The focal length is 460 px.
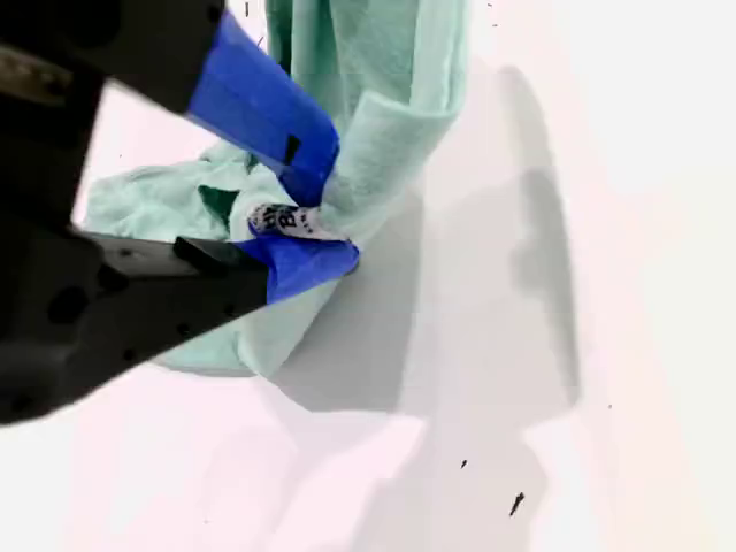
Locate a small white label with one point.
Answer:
(276,219)

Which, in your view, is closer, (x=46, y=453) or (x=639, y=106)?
(x=639, y=106)

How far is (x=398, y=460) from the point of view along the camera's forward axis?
0.606 ft

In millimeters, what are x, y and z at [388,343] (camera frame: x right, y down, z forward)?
(7, 27, 203)

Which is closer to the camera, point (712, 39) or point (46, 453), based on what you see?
point (712, 39)

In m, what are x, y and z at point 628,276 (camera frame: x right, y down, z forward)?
(0.097, -0.002, 0.169)

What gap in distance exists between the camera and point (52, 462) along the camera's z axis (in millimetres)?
253

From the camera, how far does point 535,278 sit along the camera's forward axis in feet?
0.601

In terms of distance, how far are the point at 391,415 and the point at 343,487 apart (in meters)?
0.036

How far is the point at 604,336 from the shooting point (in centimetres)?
16.6

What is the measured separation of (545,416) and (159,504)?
0.190m

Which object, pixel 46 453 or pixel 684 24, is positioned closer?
pixel 684 24

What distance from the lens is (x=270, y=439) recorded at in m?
0.208

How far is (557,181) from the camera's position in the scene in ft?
0.628

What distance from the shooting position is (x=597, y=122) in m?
0.191

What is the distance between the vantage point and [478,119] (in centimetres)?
21.6

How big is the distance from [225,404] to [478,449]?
4.91 inches

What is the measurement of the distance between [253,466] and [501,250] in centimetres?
14.9
